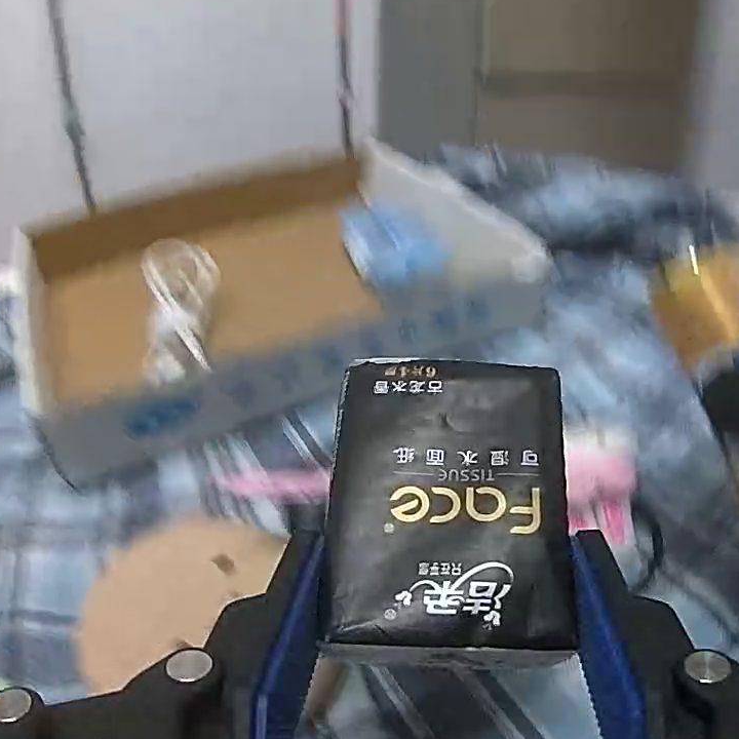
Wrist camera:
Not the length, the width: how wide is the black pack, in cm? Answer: Approx. 4.6 cm
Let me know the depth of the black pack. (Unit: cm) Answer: Approx. 12.1 cm
